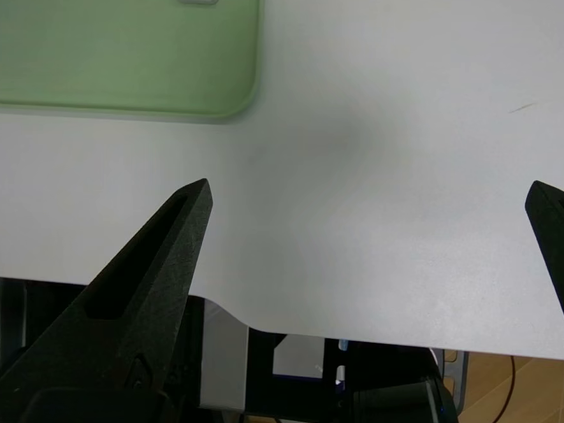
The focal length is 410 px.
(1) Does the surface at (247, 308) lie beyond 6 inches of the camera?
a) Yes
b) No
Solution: a)
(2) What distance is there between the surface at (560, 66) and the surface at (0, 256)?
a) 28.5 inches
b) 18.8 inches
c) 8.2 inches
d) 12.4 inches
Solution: b)
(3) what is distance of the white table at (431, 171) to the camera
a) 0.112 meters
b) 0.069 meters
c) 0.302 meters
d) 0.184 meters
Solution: c)
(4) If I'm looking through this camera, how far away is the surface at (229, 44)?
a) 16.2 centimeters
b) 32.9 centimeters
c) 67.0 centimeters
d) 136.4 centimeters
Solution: b)
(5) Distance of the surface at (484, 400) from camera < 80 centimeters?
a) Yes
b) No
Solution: b)
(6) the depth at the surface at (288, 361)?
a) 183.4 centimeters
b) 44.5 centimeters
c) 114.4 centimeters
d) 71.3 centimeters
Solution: b)
